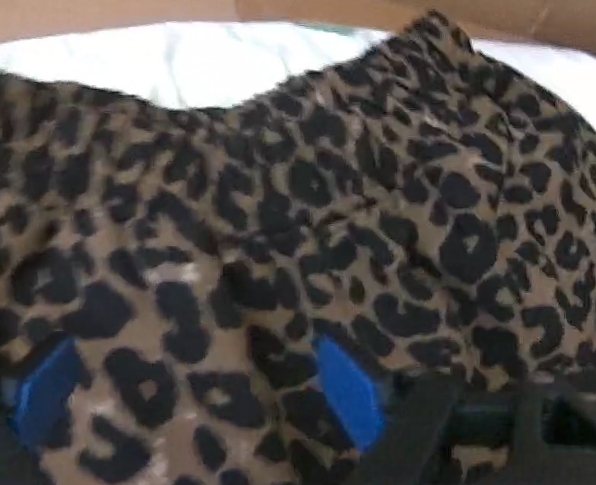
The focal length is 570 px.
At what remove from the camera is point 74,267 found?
209 mm

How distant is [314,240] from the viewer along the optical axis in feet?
0.76

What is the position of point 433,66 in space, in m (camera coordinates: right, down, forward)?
(0.080, -0.098, 0.300)

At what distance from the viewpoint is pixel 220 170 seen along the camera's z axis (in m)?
0.23

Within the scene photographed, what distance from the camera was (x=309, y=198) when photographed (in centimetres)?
23.8

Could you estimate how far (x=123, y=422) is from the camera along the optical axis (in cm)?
19.8

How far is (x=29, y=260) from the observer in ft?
0.67

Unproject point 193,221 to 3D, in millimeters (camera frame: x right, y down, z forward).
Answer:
(-42, -8, 220)

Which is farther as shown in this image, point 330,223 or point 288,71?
point 288,71

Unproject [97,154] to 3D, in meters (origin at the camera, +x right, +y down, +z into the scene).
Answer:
(-0.083, -0.036, 0.218)

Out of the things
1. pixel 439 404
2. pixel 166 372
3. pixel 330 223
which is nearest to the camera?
pixel 439 404

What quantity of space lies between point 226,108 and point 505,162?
0.508ft

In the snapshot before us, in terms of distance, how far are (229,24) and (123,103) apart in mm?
107

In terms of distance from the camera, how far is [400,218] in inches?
10.02

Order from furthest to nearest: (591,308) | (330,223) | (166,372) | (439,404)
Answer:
(591,308), (330,223), (166,372), (439,404)

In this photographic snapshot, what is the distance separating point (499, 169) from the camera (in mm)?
285

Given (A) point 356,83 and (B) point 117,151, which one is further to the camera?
(A) point 356,83

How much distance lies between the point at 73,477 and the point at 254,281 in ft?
0.35

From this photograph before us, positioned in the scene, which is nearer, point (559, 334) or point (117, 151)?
point (117, 151)

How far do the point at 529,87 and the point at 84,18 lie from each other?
28.1 centimetres

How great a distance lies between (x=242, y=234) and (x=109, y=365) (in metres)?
0.08

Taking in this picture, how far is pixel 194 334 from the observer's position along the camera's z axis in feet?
0.67

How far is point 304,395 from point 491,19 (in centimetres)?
30.1
